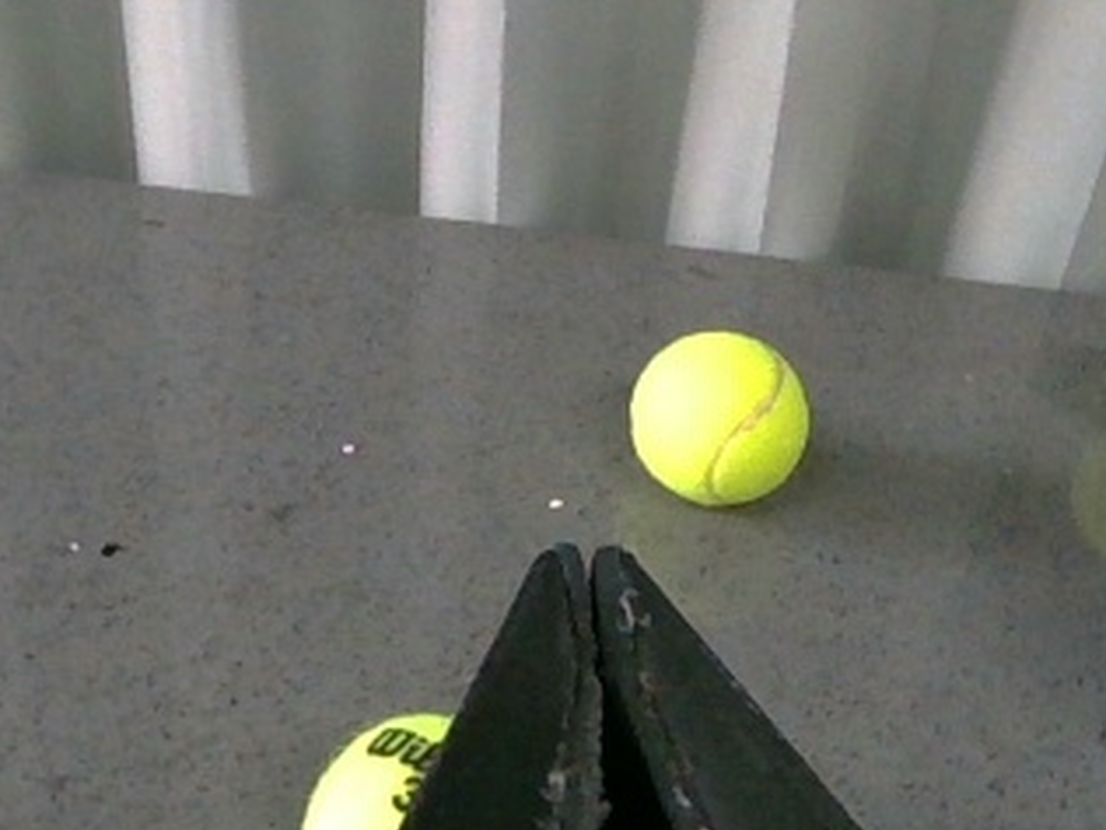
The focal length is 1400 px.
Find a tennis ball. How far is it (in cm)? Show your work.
Pixel: (722, 411)
Opposite edges: (631, 420), (810, 420)
Apparent size = 810 − 631 = 179 px
Actual size ≈ 6.6 cm
Depth = focal length × actual size ÷ apparent size = 1400 × 6.6 ÷ 179 = 51.6 cm
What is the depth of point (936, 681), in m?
0.47
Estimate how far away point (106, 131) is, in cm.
76.6
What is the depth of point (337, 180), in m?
0.75
